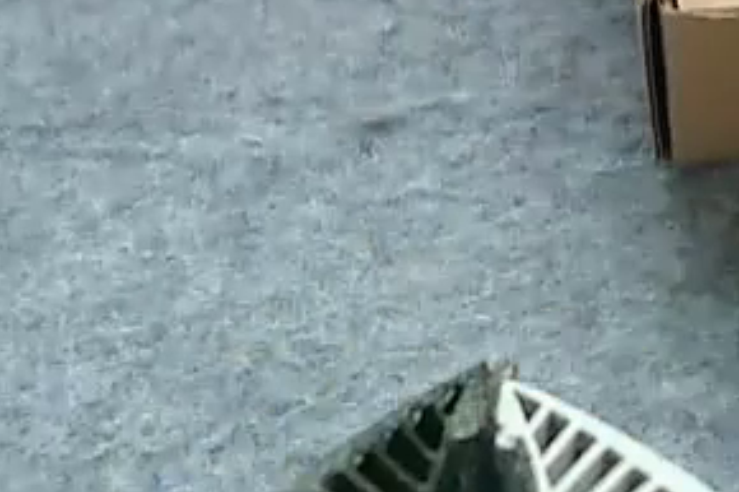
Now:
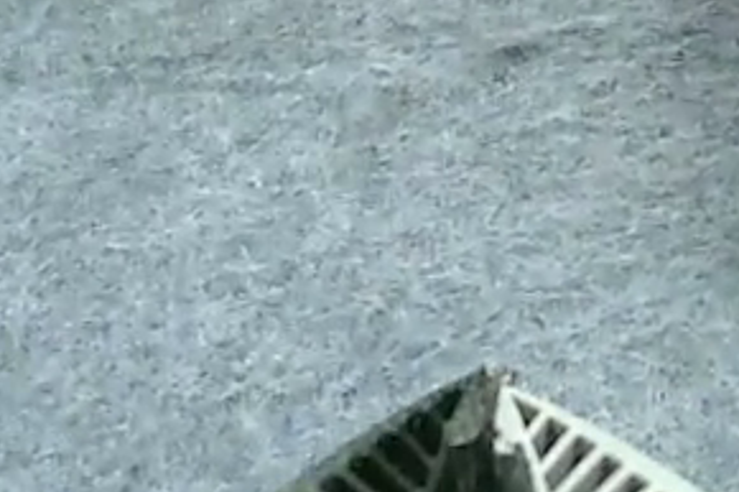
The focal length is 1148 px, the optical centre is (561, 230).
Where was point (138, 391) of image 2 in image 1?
[7, 451]
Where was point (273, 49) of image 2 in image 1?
[148, 120]
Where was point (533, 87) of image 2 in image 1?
[397, 159]
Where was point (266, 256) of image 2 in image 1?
[137, 318]
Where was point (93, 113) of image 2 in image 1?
out of view
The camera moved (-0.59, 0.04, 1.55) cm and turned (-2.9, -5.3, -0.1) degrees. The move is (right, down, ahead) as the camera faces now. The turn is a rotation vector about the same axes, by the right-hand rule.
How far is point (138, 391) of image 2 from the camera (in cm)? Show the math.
In image 1: (7, 451)
Lens distortion: small
With the camera's turn undone = (7, 451) rotated by (2.9, 5.3, 0.1) degrees = (136, 383)
Shift in y = 383 - 391 = -8 px, too small to triangulate
Depth: about 20.3 cm
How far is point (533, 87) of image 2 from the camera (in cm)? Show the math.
In image 1: (397, 159)
Lens distortion: small
With the camera's turn undone = (397, 159) rotated by (2.9, 5.3, 0.1) degrees = (504, 101)
Shift in x = 504 - 533 = -29 px
Pixels from centre = 504 - 561 = -57 px
Depth = (focal length * move right - pixels from centre * move ahead) / shift = (1148 * (-0.59) - (-57) * 1.55) / (-29) = (-677.32 - (-88.35)) / (-29) = -588.97 / (-29) = 20.3 cm
